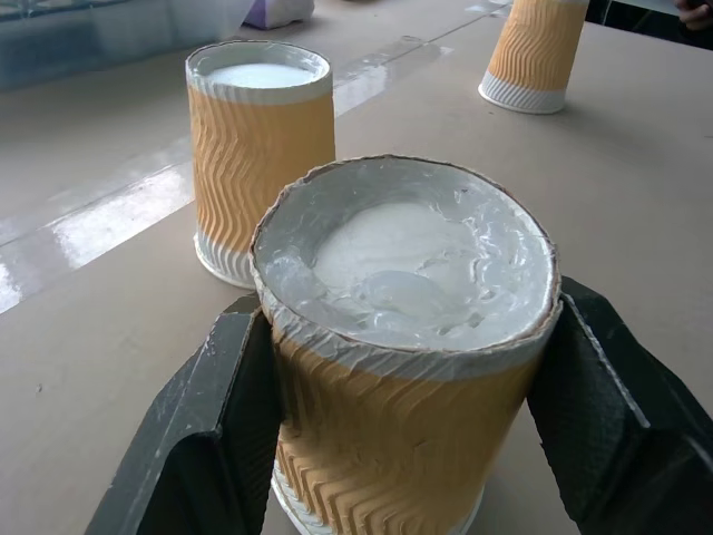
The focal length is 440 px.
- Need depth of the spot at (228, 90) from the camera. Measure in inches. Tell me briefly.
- 6.1 inches, roughly.
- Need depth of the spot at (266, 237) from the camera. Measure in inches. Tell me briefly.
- 3.3 inches, roughly.
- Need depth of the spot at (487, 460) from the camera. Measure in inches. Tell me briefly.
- 3.5 inches, roughly.
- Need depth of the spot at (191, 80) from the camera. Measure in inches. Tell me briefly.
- 6.3 inches, roughly.
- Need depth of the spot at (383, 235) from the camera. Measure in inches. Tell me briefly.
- 3.4 inches, roughly.
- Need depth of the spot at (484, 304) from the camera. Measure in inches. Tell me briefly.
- 2.9 inches, roughly.
